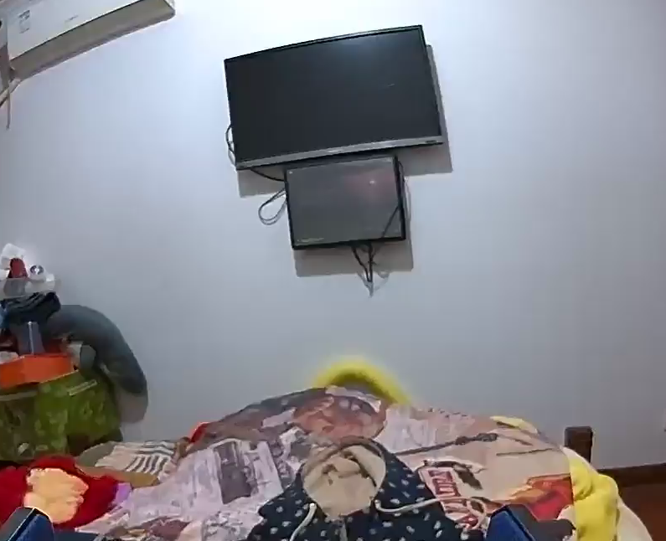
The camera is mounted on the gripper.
[request] Where along the depth axis is pixel <385, 420>, counting from the camera?
(A) 1.04 metres
(B) 0.25 metres
(C) 2.11 metres
(D) 0.51 metres
[reply] A
[request] What's the as-the-crow-flies distance from pixel <470, 65> to pixel <327, 116>?
(A) 0.26 metres
(B) 0.55 metres
(C) 0.12 metres
(D) 1.19 metres
[reply] B
[request] So which is further, pixel <124, 397> or pixel <477, 70>?
(A) pixel <477, 70>
(B) pixel <124, 397>
[reply] B
[request] Is pixel <470, 65> nearer than 2.2 metres to the camera or not?
(A) No
(B) Yes
[reply] B
[request] What's the camera depth reading for pixel <327, 116>?
(A) 1.75 metres
(B) 1.09 metres
[reply] A
